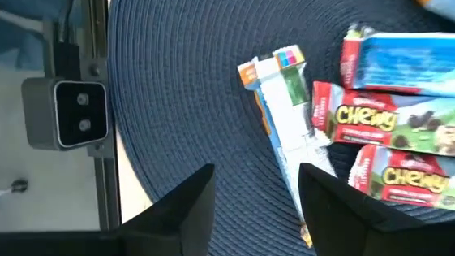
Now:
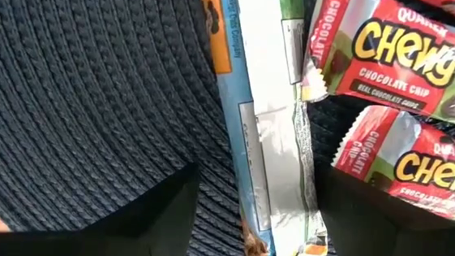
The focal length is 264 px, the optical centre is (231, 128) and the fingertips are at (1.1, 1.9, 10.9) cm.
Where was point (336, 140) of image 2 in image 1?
[348, 166]
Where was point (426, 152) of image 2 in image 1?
[397, 166]
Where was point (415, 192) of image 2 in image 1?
[399, 190]
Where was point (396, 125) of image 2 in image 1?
[379, 155]
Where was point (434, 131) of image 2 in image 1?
[399, 154]
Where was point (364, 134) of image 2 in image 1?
[362, 161]
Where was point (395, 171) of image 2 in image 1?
[383, 179]
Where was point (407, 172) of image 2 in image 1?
[390, 179]
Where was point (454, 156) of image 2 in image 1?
[416, 166]
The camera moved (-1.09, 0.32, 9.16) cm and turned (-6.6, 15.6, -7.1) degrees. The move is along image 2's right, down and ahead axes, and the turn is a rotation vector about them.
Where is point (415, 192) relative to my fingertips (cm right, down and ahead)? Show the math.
Match in image 1: (399, 190)
Lens distortion: small
Without the rotation = (399, 190) rotated by (6.6, -15.6, 7.1) degrees = (303, 167)
Parallax in x = 303 - 415 = -112 px
Pixels from centre = 303 - 231 = 72 px
Depth = (focal length * move right - pixels from centre * move ahead) / parallax = (264 * (-1.09) - 72 * 9.16) / (-112) = (-287.76 - 659.52) / (-112) = -947.28 / (-112) = 8.5 cm
Right of the camera = (x - centre x) * depth / focal length = (415 - 231) * 8.5 / 264 = 5.9 cm
Down from the camera = (y - centre y) * depth / focal length = (192 - 128) * 8.5 / 264 = 2.1 cm
Offset = (right, down, depth) - fingertips = (5.9, 2.1, 8.5) - (1.1, 1.9, 10.9) = (4.8, 0.2, -2.4) cm
Between the fingers? maybe
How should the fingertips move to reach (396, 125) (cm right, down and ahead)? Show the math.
Match in image 1: (379, 155)
Lens distortion: small
Without the rotation = (379, 155) rotated by (6.6, -15.6, 7.1) degrees = (293, 135)
Parallax in x = 293 - 396 = -103 px
Pixels from centre = 293 - 231 = 62 px
Depth = (focal length * move right - pixels from centre * move ahead) / parallax = (264 * (-1.09) - 62 * 9.16) / (-103) = (-287.76 - 567.92) / (-103) = -855.68 / (-103) = 8.3 cm
Right of the camera = (x - centre x) * depth / focal length = (396 - 231) * 8.3 / 264 = 5.2 cm
Down from the camera = (y - centre y) * depth / focal length = (125 - 128) * 8.3 / 264 = -0.1 cm
Offset = (right, down, depth) - fingertips = (5.2, -0.1, 8.3) - (1.1, 1.9, 10.9) = (4.1, -2.0, -2.6) cm
Between the fingers? no
